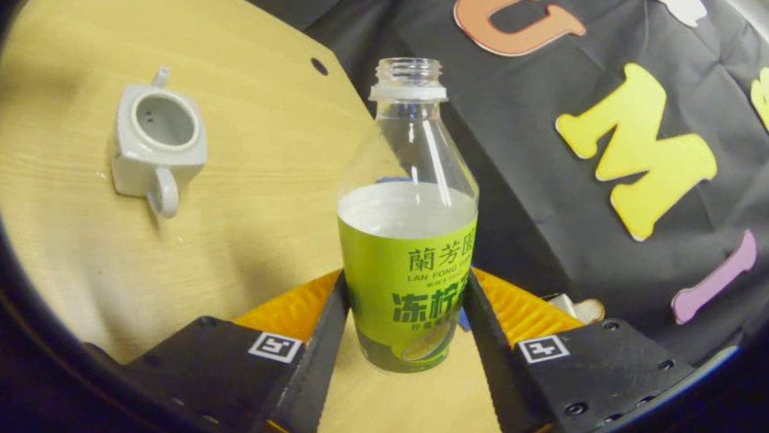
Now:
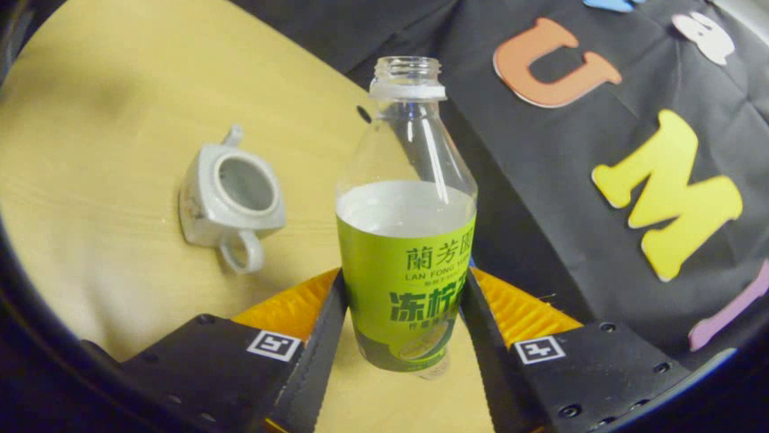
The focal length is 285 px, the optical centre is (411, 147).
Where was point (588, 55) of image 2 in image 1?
[552, 8]
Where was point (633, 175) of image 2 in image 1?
[598, 125]
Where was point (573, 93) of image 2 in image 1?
[535, 42]
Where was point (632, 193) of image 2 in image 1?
[598, 144]
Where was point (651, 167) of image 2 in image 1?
[618, 119]
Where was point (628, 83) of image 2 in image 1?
[593, 36]
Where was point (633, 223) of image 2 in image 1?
[600, 175]
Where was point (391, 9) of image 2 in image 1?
out of view
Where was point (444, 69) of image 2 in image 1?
[403, 22]
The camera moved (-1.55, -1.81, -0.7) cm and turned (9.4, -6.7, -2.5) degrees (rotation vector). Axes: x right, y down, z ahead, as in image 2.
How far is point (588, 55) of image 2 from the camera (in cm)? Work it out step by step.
Same point in image 1: (552, 8)
Lens distortion: too large to triangulate
Depth ≈ 66.8 cm
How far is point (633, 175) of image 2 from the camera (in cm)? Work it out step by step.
Same point in image 1: (598, 125)
Lens distortion: too large to triangulate
Depth ≈ 48.5 cm
